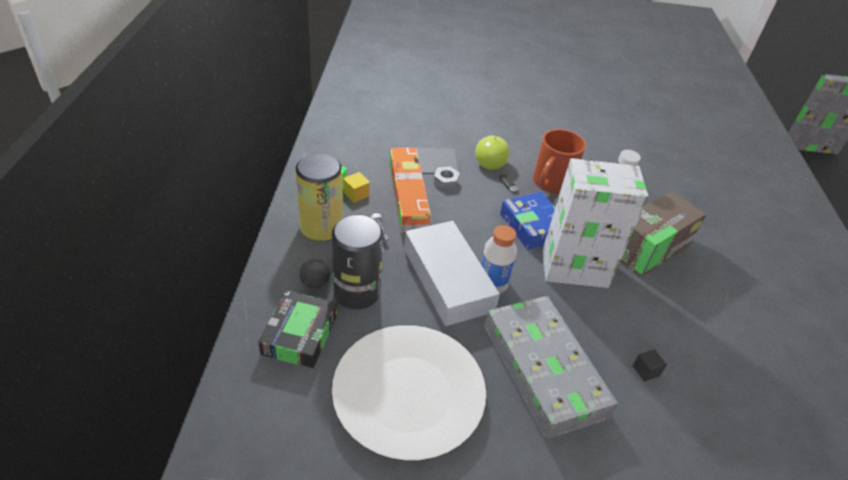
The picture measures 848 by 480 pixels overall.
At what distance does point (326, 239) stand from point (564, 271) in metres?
0.36

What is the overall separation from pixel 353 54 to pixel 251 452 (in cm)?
93.6

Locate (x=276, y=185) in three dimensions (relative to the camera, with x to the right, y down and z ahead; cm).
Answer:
(-40.7, -15.1, 170.3)

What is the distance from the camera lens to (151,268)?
0.97m

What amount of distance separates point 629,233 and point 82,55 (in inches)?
62.43

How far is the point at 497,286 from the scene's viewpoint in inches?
34.82

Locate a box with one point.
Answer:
(549, 367)

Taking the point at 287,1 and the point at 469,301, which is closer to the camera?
the point at 469,301

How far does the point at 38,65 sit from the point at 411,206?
1.28 meters

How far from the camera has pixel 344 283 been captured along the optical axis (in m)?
0.82

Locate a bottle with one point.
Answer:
(500,257)

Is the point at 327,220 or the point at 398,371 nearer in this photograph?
the point at 398,371

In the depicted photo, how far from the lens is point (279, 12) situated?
153.5cm

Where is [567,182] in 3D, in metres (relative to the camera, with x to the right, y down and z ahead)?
(0.197, -0.079, 0.848)

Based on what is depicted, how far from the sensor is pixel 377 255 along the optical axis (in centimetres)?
79.5

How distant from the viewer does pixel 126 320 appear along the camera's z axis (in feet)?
2.99

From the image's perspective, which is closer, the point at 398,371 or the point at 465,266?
the point at 398,371

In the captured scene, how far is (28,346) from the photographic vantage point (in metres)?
0.69

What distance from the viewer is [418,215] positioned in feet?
3.11
